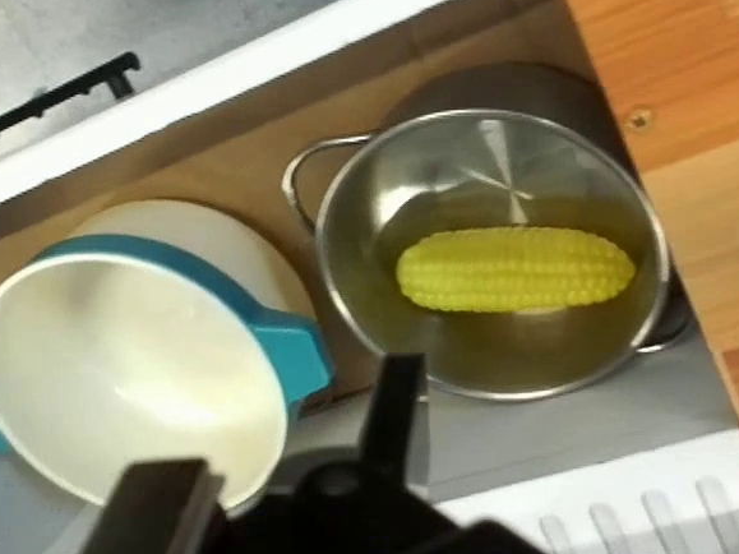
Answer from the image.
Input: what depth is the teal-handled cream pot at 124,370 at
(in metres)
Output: ~0.432 metres.
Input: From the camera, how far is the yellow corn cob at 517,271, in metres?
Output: ~0.342 metres.
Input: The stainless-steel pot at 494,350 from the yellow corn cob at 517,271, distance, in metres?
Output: ~0.034 metres.
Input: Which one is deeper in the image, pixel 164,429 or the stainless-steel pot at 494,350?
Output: Pixel 164,429.
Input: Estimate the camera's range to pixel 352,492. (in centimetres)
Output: ~11.2 centimetres.
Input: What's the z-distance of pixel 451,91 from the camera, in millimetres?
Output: ~317 millimetres.
